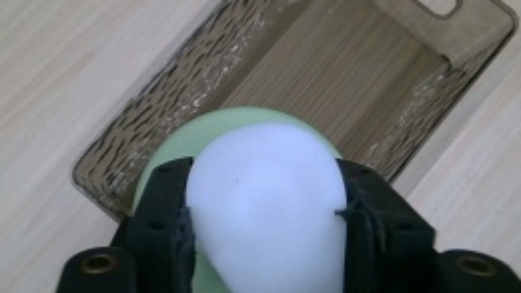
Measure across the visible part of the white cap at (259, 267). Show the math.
Actual size ≈ 2.8 cm
Opposite edges: (214, 268), (344, 267)
Size in pixels = √((344 − 214)² + (268 − 267)²) = 130 px
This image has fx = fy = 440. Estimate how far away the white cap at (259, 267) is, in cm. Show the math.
Distance from the camera = focal length × actual size / size in pixels = 440 × 2.8 / 130 = 9.5 cm
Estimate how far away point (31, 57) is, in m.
0.355
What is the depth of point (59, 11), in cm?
36.0
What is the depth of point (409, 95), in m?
0.346
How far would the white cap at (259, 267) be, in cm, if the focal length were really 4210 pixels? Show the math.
Distance from the camera = focal length × actual size / size in pixels = 4210 × 2.8 / 130 = 90.7 cm
